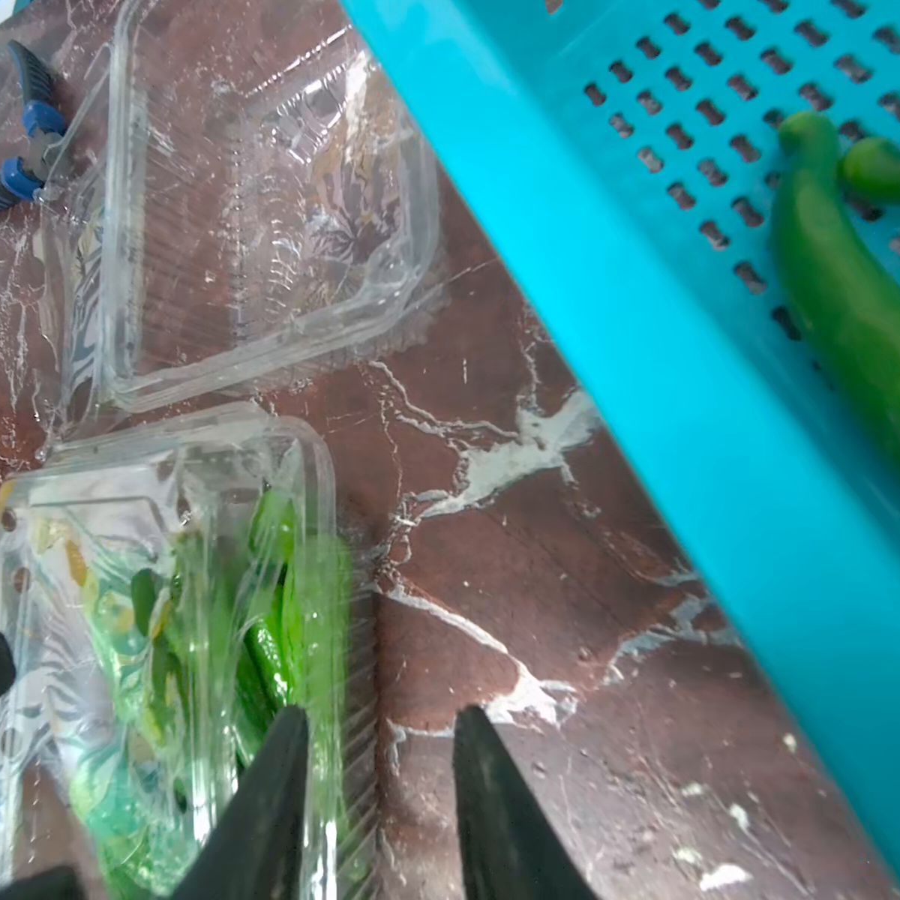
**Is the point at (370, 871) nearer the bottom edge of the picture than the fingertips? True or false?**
True.

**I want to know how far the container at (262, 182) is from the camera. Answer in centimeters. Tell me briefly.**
Roughly 24.0 centimeters from the viewpoint.

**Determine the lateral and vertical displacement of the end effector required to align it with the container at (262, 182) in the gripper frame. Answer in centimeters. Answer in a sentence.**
To line the gripper up with the container at (262, 182) in its own frame, it should move 5.6 centimeters left and 8.4 centimeters up.

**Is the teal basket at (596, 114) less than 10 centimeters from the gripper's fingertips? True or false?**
false

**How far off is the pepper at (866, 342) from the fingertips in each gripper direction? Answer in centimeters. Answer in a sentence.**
It needs 10.5 centimeters right, 5.7 centimeters up and 4.5 centimeters forward.

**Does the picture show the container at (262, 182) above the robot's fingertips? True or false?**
True.

